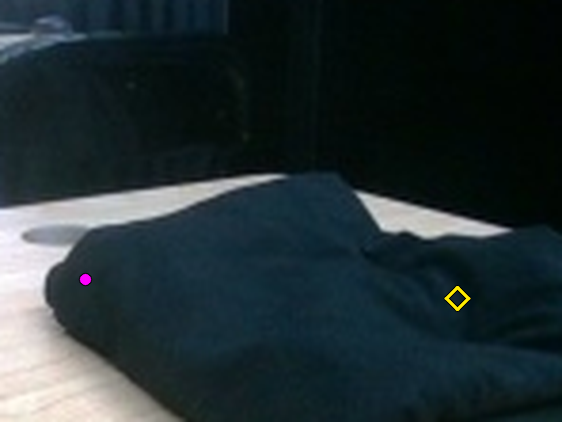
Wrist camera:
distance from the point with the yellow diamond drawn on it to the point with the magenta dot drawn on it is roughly 0.15 meters
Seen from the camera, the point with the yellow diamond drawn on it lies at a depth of 0.32 meters.
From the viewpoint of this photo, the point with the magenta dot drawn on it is 0.33 meters away.
